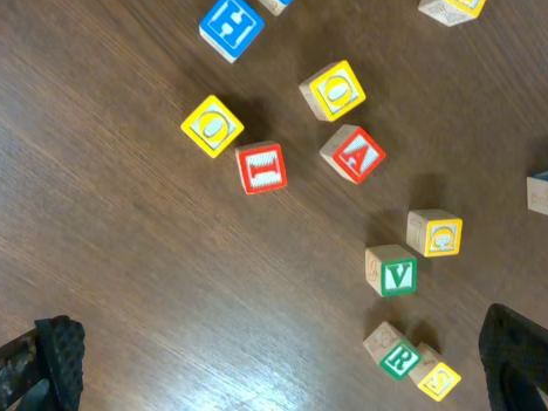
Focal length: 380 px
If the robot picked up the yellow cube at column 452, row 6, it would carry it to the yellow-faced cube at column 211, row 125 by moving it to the left in the frame.
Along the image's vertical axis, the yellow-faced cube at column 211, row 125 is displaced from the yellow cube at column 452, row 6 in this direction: down.
